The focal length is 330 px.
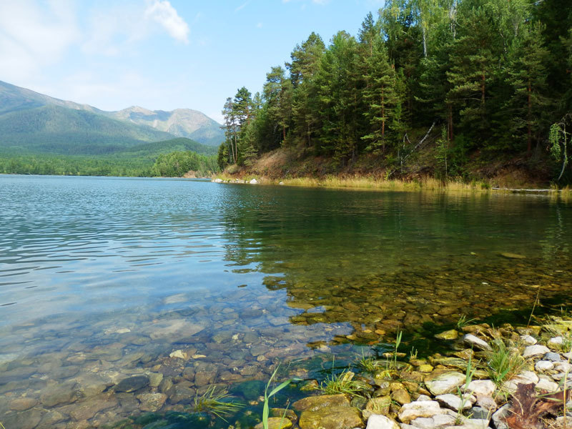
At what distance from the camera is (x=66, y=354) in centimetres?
360

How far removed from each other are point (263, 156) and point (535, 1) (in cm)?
4970

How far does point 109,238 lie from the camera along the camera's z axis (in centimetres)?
1037

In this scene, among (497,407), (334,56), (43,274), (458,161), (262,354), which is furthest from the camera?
(334,56)

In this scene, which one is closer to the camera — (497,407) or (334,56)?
(497,407)

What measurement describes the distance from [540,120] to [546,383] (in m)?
30.4

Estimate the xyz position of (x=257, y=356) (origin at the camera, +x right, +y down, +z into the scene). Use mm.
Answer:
(-319, 1563, 3598)

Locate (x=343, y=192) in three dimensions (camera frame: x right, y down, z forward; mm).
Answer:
(5738, -2174, 32562)

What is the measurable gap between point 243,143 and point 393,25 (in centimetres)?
4301

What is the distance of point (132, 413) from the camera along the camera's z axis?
270 centimetres

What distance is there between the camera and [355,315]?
4688 mm

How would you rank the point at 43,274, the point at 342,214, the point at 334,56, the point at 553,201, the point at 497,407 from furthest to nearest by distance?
the point at 334,56
the point at 553,201
the point at 342,214
the point at 43,274
the point at 497,407

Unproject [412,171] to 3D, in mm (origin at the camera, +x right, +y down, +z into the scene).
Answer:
(14679, -4921, 37781)

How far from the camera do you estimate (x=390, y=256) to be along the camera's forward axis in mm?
8172

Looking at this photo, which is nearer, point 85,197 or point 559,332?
point 559,332

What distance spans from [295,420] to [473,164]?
3606 cm

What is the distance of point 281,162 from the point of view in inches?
2504

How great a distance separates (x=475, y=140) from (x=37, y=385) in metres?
38.9

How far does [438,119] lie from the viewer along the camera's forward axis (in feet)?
131

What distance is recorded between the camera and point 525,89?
27047 millimetres

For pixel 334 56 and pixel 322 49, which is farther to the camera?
pixel 322 49

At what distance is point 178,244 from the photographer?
9.80 m

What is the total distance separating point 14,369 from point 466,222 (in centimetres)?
1425
